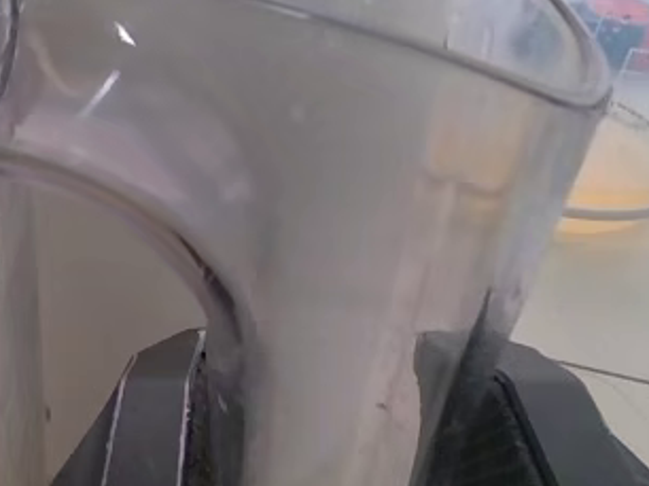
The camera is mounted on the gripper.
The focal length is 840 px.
<question>Estimate the real-world distance between pixel (196, 232) and pixel (577, 463).</question>
<answer>Roughly 4.1 cm.</answer>
<question>What's the depth of pixel (251, 281) in this frame?</question>
<answer>Roughly 8.7 cm.</answer>
<question>Check: pixel (544, 480) nearer than 5.2 cm to camera?</question>
<answer>No.</answer>
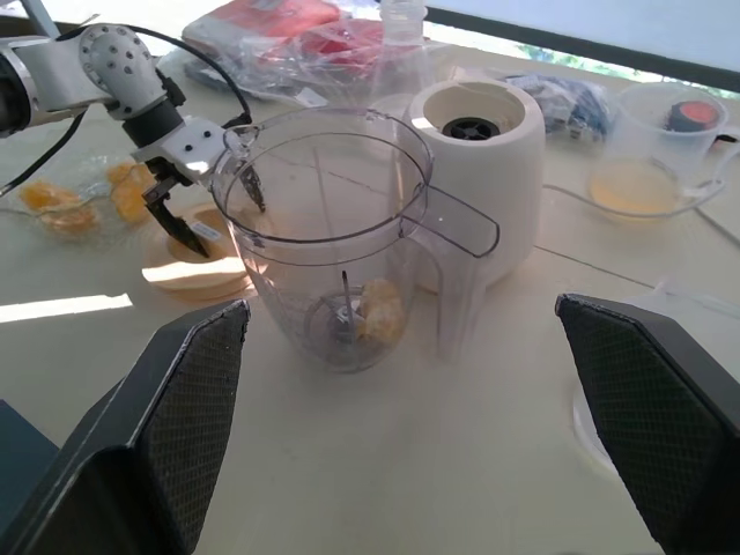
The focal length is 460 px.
<question>Estimate the real-world distance between pixel (401, 142) and the orange segments @ (380, 310).</question>
<answer>Roughly 11.6 cm.</answer>
<question>What's the depth of the orange segments @ (380, 310) in this frame?</question>
<answer>Roughly 31.6 cm.</answer>
<question>Check: pixel (238, 235) nearer than 10 cm to camera?</question>
<answer>No.</answer>
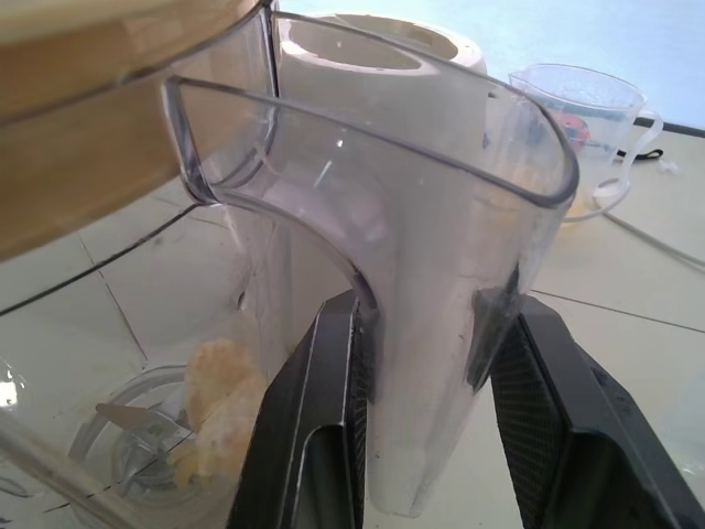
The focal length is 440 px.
<question>Estimate the real-world distance between pixel (555, 401) and pixel (360, 362).</question>
<answer>Roughly 3.0 cm.</answer>
<question>What's the depth of pixel (538, 452) in this frame?</question>
<answer>Roughly 6.4 cm.</answer>
<question>Check: pixel (555, 401) nearer than 3 cm to camera?</question>
<answer>No.</answer>
